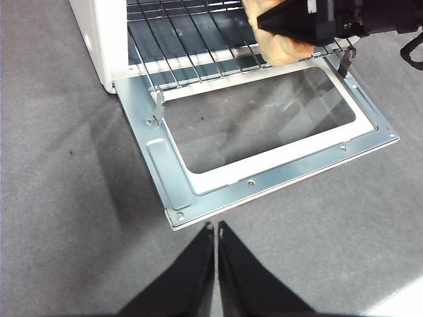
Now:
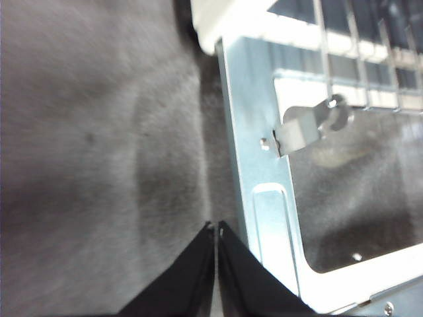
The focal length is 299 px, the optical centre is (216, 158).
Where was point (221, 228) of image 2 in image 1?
on the gripper
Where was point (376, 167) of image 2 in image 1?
[260, 119]
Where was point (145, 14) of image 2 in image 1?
[84, 88]
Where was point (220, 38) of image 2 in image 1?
[112, 83]
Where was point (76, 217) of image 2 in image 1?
[73, 187]
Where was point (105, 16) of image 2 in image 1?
[64, 97]
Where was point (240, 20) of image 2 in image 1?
[116, 73]
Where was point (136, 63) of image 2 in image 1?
[85, 112]
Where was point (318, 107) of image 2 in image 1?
[161, 95]
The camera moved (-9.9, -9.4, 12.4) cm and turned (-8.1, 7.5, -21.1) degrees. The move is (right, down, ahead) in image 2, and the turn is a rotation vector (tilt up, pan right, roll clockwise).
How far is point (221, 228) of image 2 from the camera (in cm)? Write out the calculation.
Same point in image 1: it moves with the camera, so can't triangulate
Depth ≈ 11.0 cm
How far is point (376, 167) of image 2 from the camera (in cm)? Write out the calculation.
Same point in image 1: (260, 119)
Lens distortion: small
Without the rotation = (260, 119) rotated by (8.1, -7.5, 21.1) degrees = (241, 88)
Disparity in x = 241 − 376 = -135 px
Pixels from centre = 241 − 216 = 25 px
Depth = (focal length × move right − pixels from centre × move ahead) / disparity = (299 × (-9.9) − 25 × 12.4) / (-135) = (-2960.1 − 310) / (-135) = -3270.1 / (-135) = 24.2 cm
